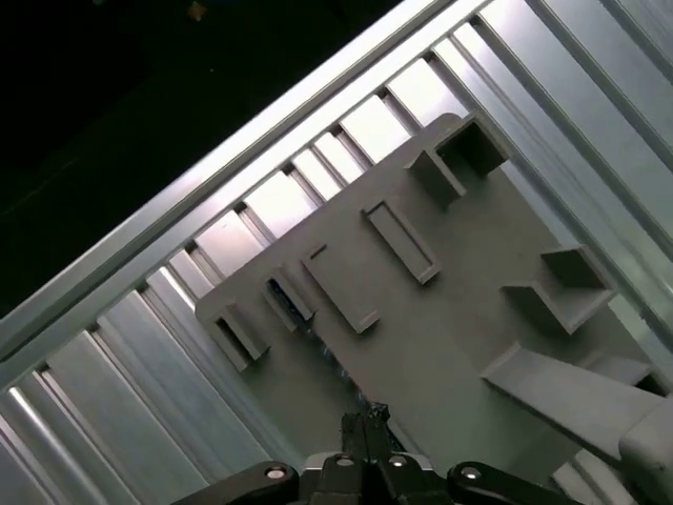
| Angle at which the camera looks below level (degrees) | 85 |
